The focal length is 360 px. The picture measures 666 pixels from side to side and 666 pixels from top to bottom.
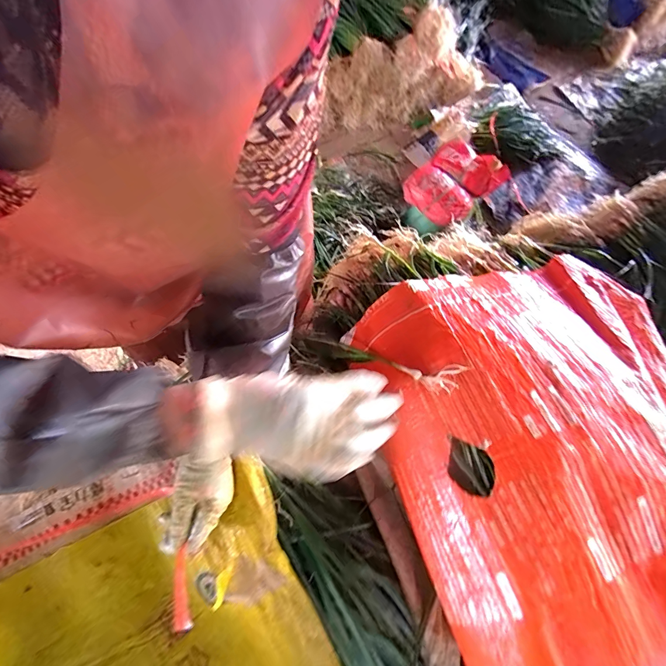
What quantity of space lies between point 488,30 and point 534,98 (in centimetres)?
52.0

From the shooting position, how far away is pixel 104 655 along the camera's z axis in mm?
423

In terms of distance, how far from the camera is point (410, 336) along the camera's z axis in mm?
509

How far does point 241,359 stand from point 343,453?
146 mm

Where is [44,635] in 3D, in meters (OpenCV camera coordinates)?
(-0.343, 0.360, 0.432)

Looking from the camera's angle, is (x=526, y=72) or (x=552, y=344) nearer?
(x=552, y=344)

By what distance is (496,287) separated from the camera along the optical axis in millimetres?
556

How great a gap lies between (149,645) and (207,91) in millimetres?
573

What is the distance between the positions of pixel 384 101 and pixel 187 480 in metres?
1.944

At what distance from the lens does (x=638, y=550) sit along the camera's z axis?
1.241 feet

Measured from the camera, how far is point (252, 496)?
0.432 meters

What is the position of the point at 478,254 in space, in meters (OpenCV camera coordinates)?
(0.264, -0.143, 0.662)

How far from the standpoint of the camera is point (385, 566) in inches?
19.24

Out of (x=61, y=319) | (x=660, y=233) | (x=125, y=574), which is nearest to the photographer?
(x=61, y=319)

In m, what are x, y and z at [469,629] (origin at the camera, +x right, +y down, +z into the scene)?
(0.144, 0.311, 0.381)

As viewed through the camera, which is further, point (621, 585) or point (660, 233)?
point (660, 233)

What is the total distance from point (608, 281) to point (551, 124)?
173.9cm

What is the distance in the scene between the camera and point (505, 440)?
412 millimetres

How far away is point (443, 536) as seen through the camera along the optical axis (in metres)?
0.417

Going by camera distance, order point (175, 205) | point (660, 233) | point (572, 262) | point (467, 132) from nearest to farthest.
point (175, 205), point (572, 262), point (660, 233), point (467, 132)

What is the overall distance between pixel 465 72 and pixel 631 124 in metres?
0.944

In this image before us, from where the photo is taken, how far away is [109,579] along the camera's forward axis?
44.1 centimetres

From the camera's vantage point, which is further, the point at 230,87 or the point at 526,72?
the point at 526,72
